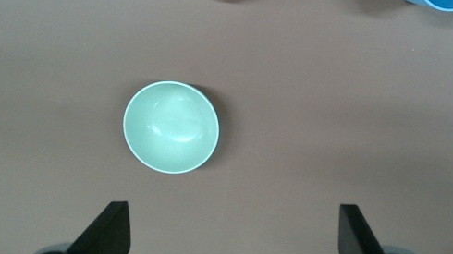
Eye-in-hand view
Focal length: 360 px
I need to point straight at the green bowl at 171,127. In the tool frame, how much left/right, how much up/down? Left: 12.3cm, down: 5.4cm.
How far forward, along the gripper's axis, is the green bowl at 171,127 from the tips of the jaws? About 38.3cm.
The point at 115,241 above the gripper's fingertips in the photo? No.
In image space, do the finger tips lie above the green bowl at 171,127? No.
